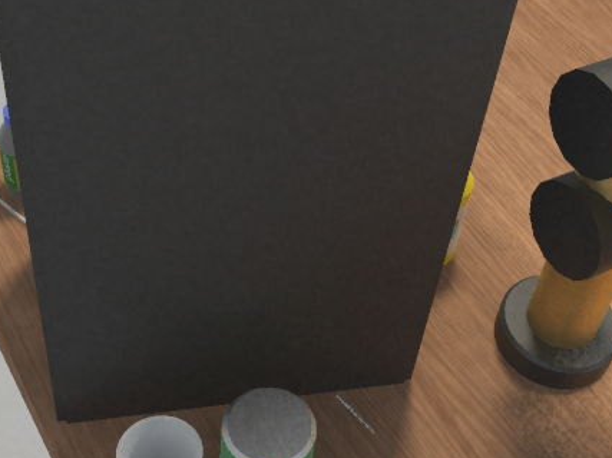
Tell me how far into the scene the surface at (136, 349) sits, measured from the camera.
Roughly 86.8 centimetres from the viewpoint.

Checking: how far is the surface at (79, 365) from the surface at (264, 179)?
I get 24.9 centimetres.

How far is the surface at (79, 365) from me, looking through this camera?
It's roughly 87.0 centimetres from the lens.

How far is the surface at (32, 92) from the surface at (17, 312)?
Best guess: 40.8 centimetres.

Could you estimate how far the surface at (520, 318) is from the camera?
Depth: 100.8 centimetres.

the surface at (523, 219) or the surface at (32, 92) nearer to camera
The surface at (32, 92), it seems.

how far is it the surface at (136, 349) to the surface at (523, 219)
It's about 48.4 centimetres.

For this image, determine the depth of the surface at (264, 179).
74.4 centimetres or so.

